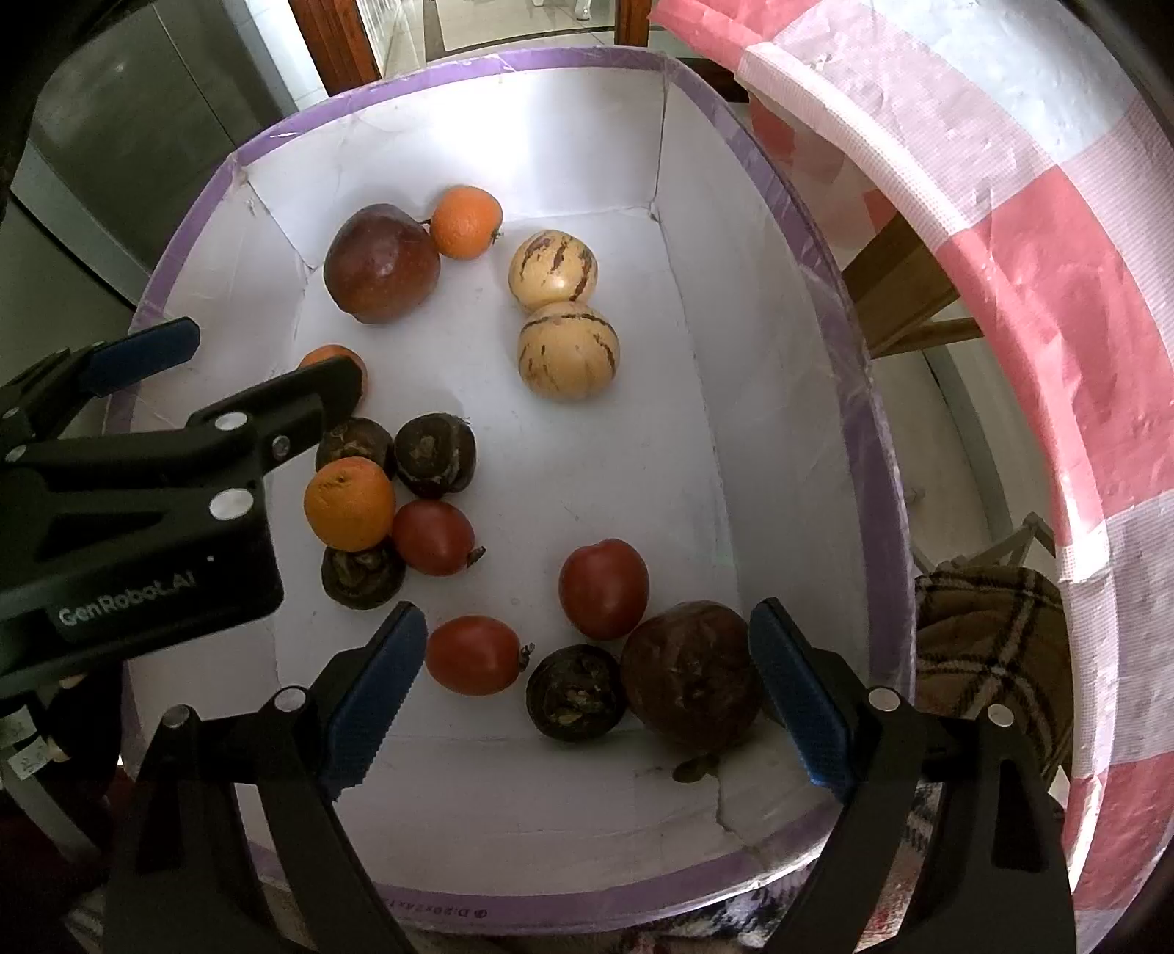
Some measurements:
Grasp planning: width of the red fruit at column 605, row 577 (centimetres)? 4 cm
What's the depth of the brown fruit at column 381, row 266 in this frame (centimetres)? 18 cm
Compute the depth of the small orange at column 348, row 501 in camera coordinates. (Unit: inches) 6 in
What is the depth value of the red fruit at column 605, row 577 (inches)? 7 in
